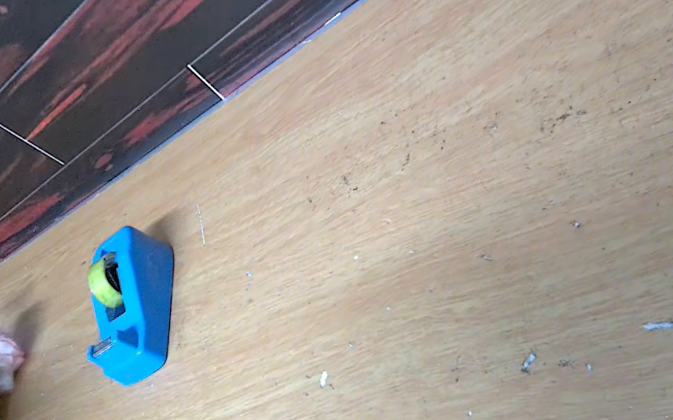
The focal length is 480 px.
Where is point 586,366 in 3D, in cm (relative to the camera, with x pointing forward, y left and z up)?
(22.0, -10.3, -6.3)

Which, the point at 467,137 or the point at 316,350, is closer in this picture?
the point at 316,350

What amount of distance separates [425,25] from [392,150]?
0.362 feet

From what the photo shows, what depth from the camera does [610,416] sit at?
0.680 feet

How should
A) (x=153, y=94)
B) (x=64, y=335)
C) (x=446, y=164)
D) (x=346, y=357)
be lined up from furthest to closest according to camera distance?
(x=153, y=94) → (x=64, y=335) → (x=446, y=164) → (x=346, y=357)

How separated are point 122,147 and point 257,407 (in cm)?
39.8

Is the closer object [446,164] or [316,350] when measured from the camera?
[316,350]

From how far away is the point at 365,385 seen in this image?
266mm

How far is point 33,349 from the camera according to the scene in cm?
48.9

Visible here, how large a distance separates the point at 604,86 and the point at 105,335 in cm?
37.2

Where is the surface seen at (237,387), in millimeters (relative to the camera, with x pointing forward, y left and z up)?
(310, 68, -111)

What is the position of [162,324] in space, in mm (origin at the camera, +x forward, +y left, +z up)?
(372, 144, -88)

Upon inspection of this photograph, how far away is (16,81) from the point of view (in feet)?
1.587

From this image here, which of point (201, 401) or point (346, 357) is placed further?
point (201, 401)

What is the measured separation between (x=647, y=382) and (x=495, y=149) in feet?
0.452

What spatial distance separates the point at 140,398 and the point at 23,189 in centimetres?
39.9

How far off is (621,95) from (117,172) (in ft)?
1.795

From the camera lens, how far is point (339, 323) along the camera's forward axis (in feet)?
0.971

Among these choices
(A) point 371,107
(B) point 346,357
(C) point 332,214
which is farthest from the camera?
(A) point 371,107

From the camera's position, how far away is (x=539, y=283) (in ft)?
0.815

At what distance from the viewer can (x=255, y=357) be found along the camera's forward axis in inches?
12.41

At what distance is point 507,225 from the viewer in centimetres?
27.3

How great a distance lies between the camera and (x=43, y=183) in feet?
1.956
